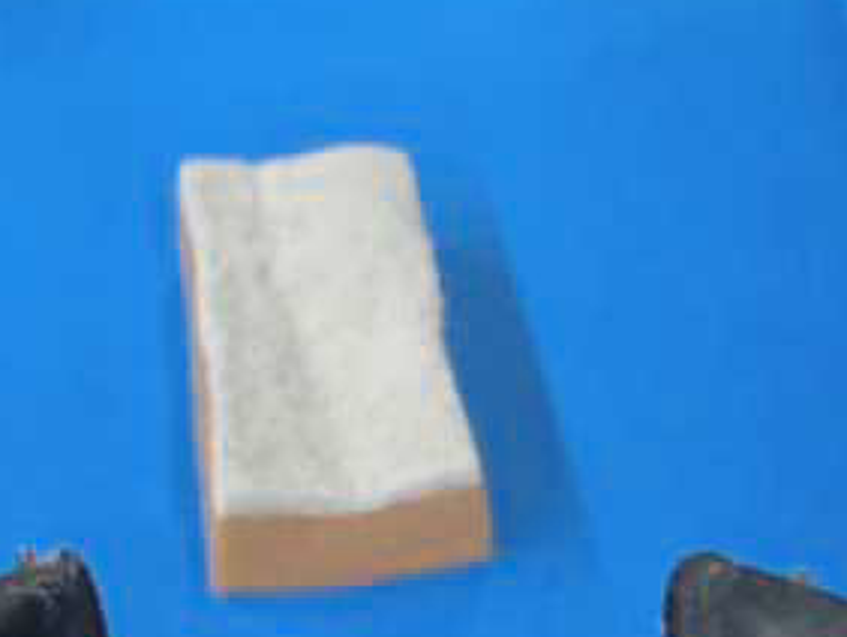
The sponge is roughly 5.4 cm across.
